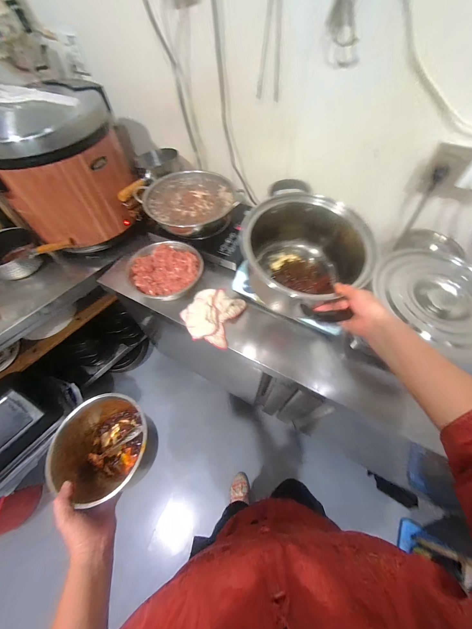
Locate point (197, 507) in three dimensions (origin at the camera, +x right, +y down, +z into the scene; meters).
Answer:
(-0.185, 0.940, 1.143)

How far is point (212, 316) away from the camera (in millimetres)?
669

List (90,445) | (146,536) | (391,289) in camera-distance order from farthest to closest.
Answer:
(146,536) → (391,289) → (90,445)

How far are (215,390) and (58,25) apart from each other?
1538 millimetres

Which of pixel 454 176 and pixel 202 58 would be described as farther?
pixel 202 58

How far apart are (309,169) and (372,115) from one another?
0.202 metres

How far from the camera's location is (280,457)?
1195 mm

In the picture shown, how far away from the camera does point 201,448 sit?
4.131 ft

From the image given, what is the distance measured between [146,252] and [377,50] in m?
0.756

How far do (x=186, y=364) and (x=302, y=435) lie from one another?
2.378 ft

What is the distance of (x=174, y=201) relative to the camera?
0.794 metres

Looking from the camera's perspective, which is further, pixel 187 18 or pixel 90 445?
pixel 187 18

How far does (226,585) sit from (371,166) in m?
0.934

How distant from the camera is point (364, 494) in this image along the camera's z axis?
1.077 metres

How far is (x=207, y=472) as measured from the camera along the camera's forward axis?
1214mm

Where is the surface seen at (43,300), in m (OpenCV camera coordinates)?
(-0.699, -0.052, 0.855)

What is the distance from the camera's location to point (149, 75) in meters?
0.895

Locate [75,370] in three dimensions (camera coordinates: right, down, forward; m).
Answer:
(-0.757, 0.266, 1.111)

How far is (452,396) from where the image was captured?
307mm

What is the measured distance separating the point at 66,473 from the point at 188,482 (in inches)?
36.20

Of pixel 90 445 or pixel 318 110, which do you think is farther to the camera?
pixel 318 110

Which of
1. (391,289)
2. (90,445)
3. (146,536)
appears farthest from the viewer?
(146,536)

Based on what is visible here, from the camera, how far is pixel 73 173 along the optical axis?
2.110ft
